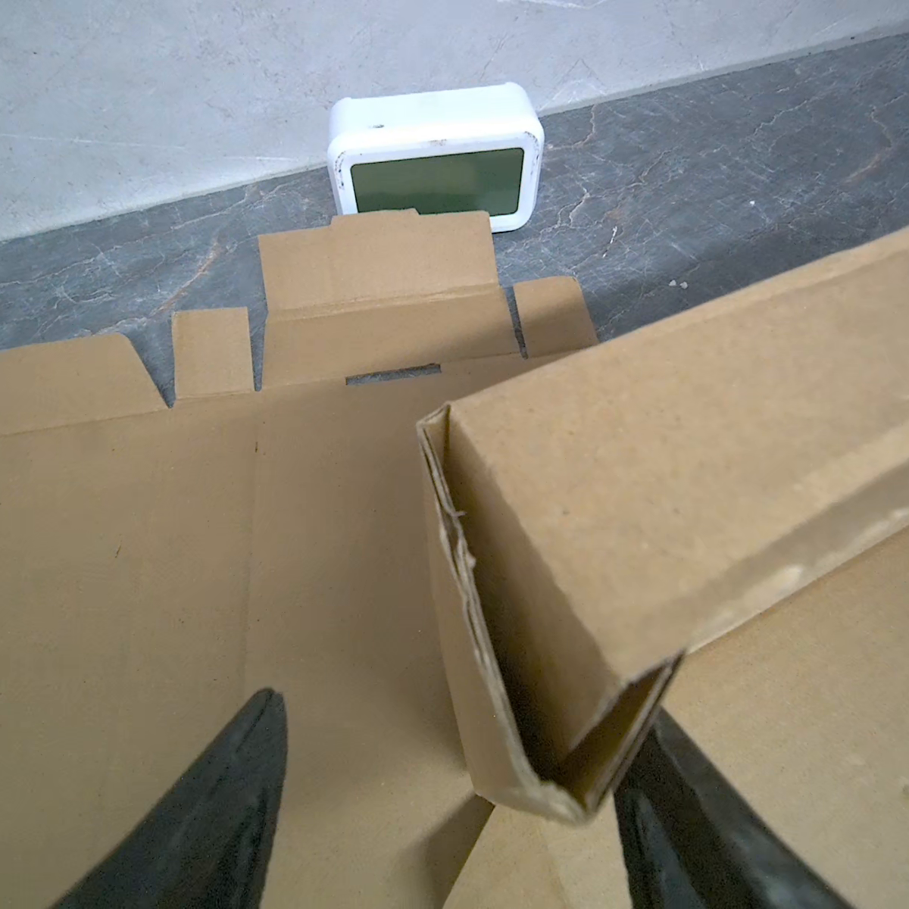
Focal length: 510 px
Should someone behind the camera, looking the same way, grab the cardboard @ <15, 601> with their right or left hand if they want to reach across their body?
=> right
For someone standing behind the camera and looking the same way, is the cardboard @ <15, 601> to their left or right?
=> left
